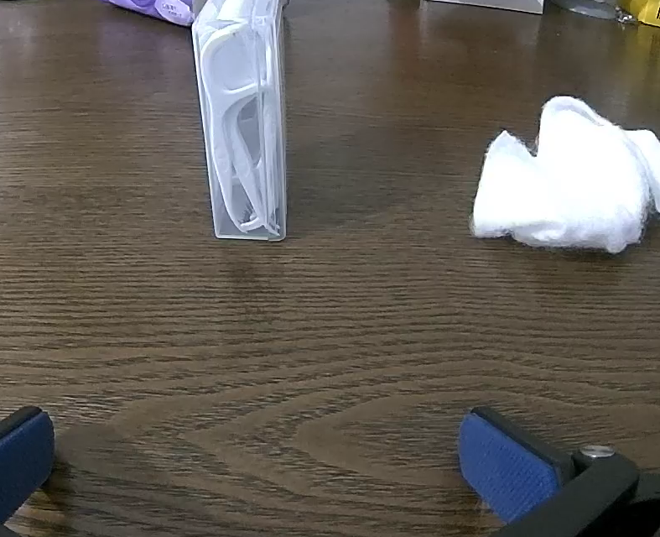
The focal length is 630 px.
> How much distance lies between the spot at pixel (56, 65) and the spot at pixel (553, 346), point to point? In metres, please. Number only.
0.334
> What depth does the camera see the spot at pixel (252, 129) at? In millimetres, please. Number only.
196
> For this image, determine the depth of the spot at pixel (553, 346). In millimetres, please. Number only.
191
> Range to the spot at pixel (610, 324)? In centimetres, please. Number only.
20.1
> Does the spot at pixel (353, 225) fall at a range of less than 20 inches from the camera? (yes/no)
Yes
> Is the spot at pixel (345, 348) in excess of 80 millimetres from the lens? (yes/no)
Yes
